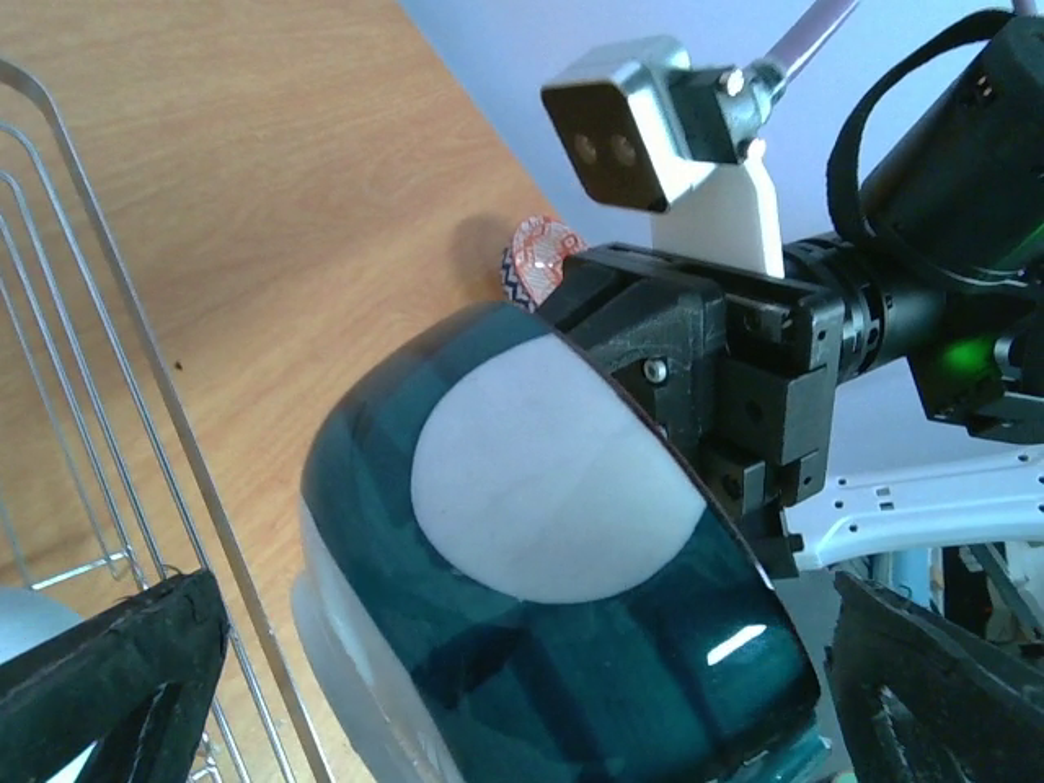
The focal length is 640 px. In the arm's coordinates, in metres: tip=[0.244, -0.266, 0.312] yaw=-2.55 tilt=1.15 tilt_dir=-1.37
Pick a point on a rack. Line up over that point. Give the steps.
Rack: at (103, 455)
Going straight down, the gripper lands at: (521, 613)
Error right in the image: about -0.039 m
Error up in the image: about 0.121 m
Image right, in the arm's axes = (cos(yaw), sin(yaw)) = (cos(-2.55), sin(-2.55)) = (-0.830, -0.558)
Image up, in the arm's axes = (-sin(yaw), cos(yaw)) = (0.558, -0.830)
Move = error right * image right + error up * image up = -0.039 * (-0.830, -0.558) + 0.121 * (0.558, -0.830) = (0.100, -0.079) m
Goal = tip + move = (0.244, -0.266) + (0.100, -0.079) = (0.344, -0.345) m
Distance to move = sqrt(0.100^2 + (-0.079)^2) = 0.127 m
Lined up to begin with (within 0.02 m)? 0.127 >= 0.02, so no
